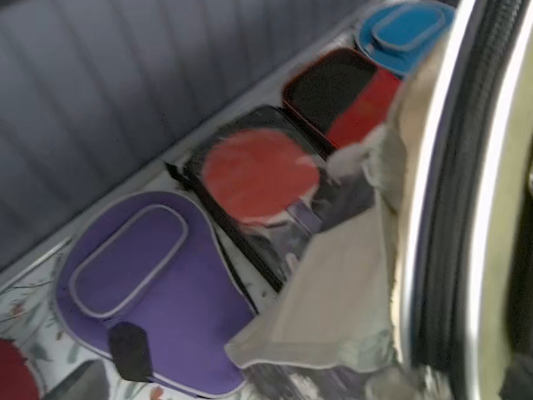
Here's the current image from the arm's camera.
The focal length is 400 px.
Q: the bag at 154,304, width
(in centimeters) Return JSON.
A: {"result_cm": 24.2}
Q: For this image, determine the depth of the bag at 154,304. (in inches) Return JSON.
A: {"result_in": 18.7}
